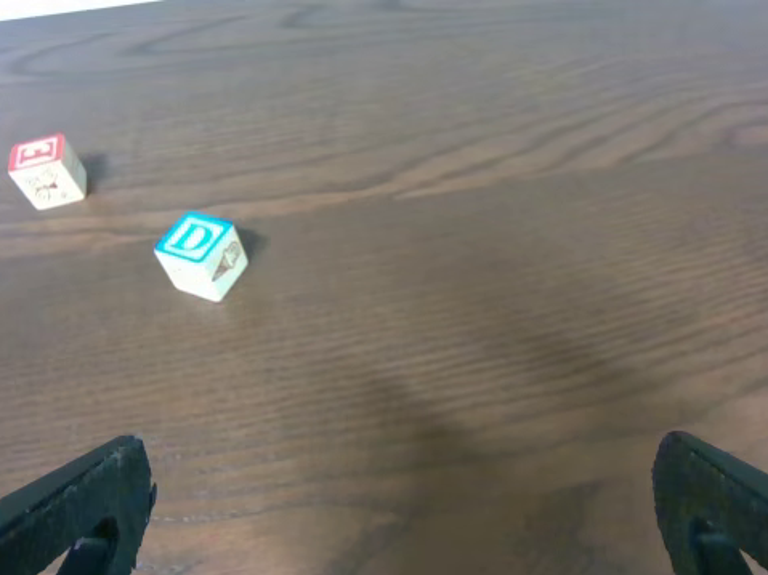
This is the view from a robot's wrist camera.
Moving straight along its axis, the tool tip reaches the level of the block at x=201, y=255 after 6.4 inches.
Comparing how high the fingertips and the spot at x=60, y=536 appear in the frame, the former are higher.
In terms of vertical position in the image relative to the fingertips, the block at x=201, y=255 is further up.
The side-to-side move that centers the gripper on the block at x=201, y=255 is 3.7 inches left.
